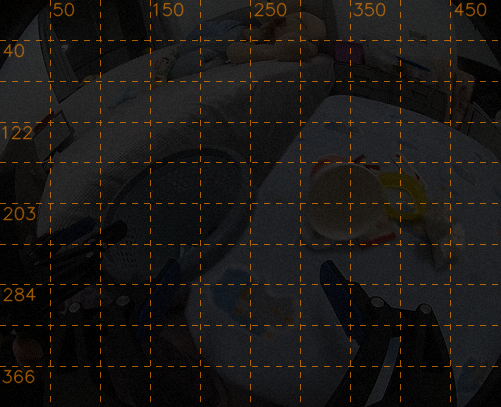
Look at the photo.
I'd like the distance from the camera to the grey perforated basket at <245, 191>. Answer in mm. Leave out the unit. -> 227
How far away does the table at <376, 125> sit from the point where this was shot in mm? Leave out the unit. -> 326
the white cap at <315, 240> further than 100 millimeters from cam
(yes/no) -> yes
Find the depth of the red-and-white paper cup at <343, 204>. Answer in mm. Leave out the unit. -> 152
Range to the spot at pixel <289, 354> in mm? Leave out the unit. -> 122
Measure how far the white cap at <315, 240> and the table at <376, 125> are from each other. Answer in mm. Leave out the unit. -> 334
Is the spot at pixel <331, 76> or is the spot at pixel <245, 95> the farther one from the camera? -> spot at pixel <331, 76>
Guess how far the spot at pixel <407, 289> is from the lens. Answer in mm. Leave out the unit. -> 128
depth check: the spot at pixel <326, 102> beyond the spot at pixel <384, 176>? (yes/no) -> yes
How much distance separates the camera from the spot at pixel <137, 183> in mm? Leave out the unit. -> 327
